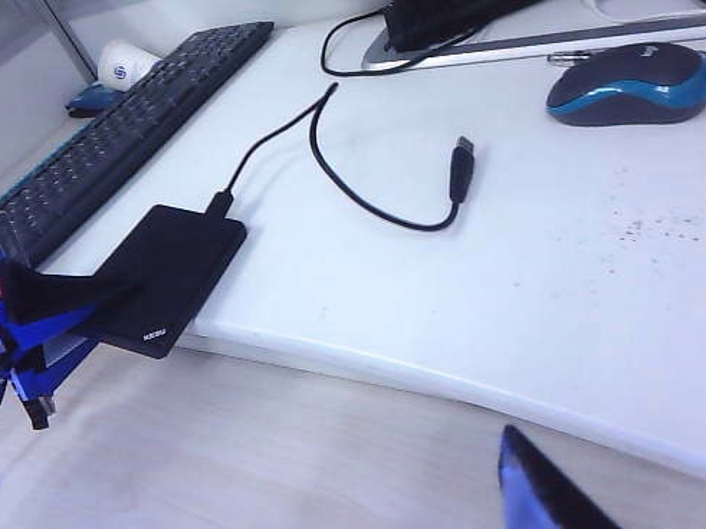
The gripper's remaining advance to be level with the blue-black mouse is 30.6 cm.
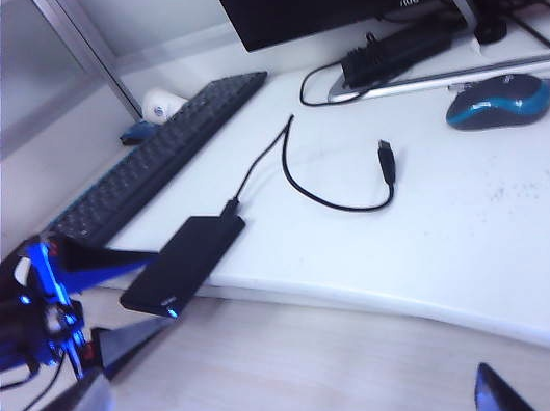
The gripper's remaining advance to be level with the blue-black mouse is 34.6 cm.
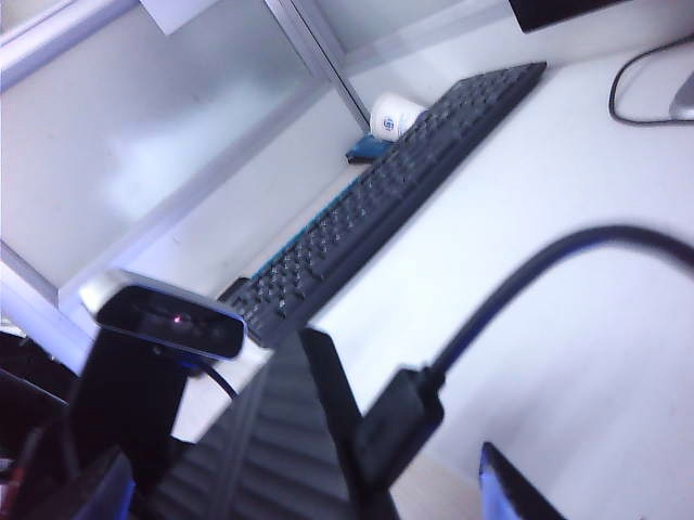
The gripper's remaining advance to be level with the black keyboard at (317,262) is 34.7 cm.
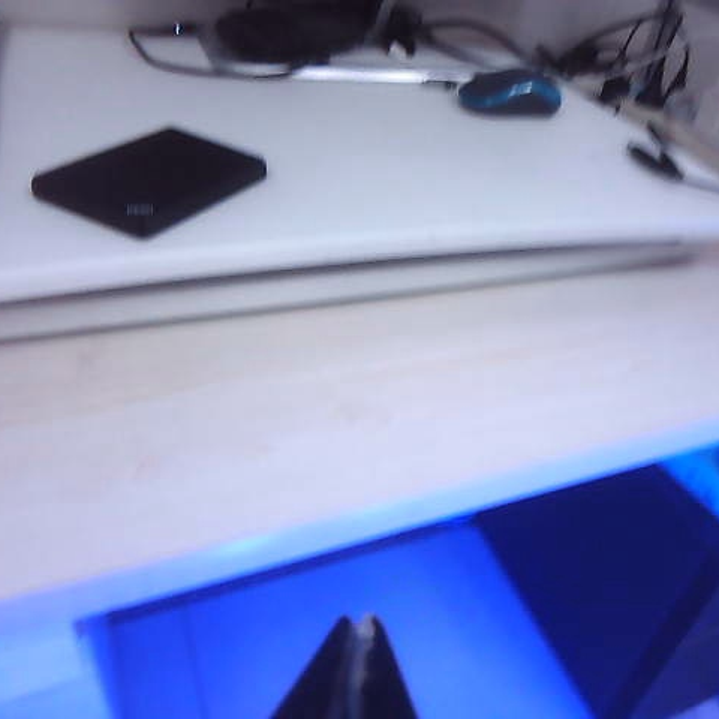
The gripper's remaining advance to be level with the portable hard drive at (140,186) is 33.3 cm.
